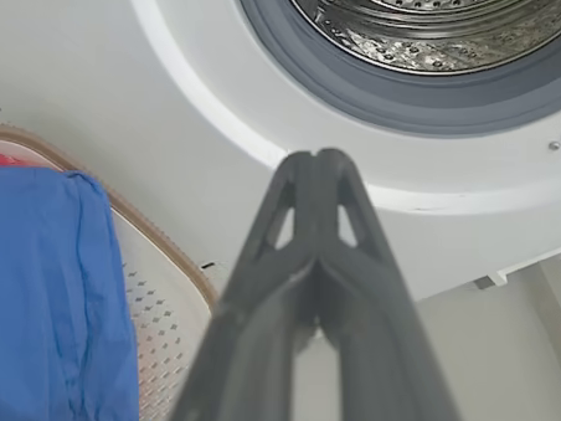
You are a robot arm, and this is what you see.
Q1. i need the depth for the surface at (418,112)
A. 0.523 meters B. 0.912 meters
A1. A.

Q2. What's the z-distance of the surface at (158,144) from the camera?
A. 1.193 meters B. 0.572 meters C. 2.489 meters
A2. B.

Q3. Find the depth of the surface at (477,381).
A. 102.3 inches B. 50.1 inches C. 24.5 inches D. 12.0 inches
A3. B.

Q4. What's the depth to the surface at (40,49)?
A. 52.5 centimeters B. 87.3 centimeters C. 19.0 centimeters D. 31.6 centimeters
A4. A.

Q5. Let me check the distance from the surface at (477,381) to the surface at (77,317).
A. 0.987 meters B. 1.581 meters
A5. A.

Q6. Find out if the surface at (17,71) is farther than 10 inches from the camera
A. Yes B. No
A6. A.

